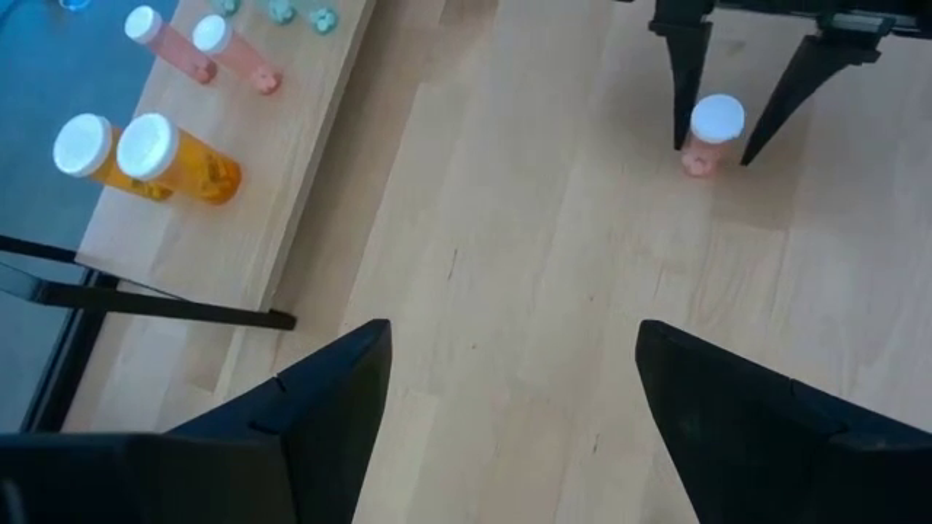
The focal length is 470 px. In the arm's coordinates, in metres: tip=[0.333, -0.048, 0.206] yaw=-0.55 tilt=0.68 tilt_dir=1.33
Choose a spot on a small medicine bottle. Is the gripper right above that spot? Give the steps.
Small medicine bottle: pixel (717, 121)
Spot straight below the gripper: (565, 387)
Gap right in the image ≈ 0.095 m
Gap up in the image ≈ 0.137 m
Image right, in the arm's axes = (cos(yaw), sin(yaw)) = (cos(-0.55), sin(-0.55)) = (0.853, -0.523)
Image up, in the arm's axes = (-sin(yaw), cos(yaw)) = (0.523, 0.853)
Move = gap right × image right + gap up × image up = 0.095 × (0.853, -0.523) + 0.137 × (0.523, 0.853) = (0.153, 0.067) m
Goal = tip + move = (0.333, -0.048) + (0.153, 0.067) = (0.486, 0.019) m
Length of the move = √(0.153² + 0.067²) = 0.167 m
Lined up (within 0.02 m)? 0.167 ≥ 0.02, so no
